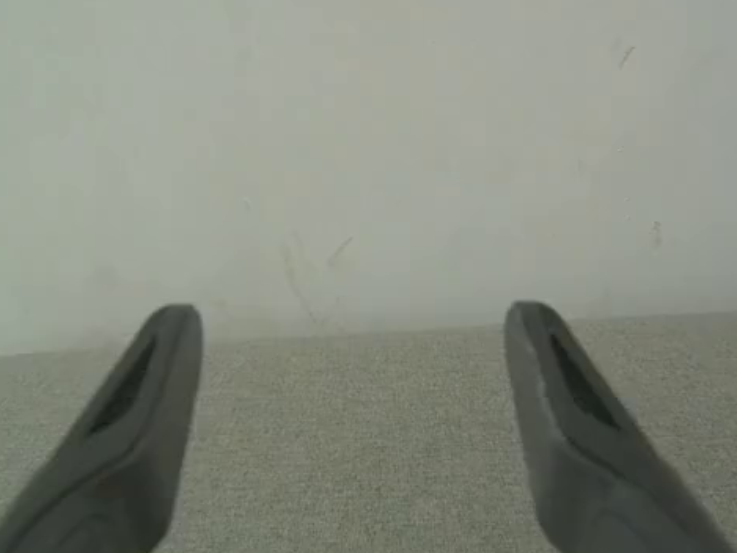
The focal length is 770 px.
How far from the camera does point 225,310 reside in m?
0.609

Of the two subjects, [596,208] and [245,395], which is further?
[596,208]

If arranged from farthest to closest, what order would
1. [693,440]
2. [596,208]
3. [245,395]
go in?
[596,208] > [245,395] > [693,440]

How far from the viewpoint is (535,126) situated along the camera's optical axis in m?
0.514

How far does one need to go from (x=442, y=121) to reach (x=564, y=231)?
0.401ft

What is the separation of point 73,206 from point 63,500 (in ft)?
1.760

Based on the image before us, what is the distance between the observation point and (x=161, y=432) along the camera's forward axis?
0.285 feet

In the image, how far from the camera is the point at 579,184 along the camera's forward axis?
535 mm

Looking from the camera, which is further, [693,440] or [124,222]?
[124,222]

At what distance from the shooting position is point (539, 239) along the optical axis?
0.559 metres

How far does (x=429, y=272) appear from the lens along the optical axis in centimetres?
58.0

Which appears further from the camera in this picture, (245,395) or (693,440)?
(245,395)

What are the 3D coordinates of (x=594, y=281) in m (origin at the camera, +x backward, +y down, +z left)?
(-0.574, 0.005, -0.168)

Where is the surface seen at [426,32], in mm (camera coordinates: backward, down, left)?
(-486, -157, -37)

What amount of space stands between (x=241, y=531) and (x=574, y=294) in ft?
1.152

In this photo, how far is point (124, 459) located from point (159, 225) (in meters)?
0.514

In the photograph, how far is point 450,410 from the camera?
0.361 metres

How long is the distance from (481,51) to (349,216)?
0.151 m

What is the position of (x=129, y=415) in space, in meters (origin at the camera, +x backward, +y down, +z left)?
(-0.087, 0.015, 0.026)

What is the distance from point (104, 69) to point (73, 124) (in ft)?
0.163

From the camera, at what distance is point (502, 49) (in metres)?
0.489

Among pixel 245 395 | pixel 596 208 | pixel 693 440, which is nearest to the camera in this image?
pixel 693 440

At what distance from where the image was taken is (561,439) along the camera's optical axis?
0.079 meters
